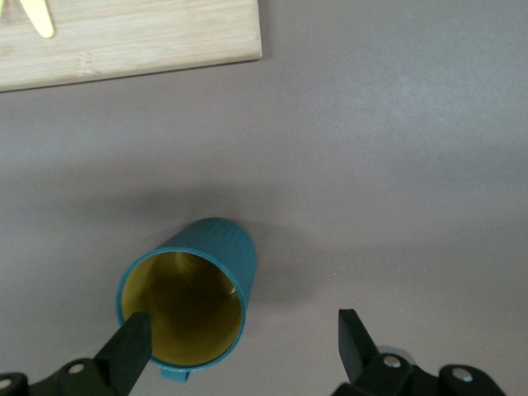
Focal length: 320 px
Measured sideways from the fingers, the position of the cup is 5.3 cm left.
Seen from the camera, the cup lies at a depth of 28.5 cm.
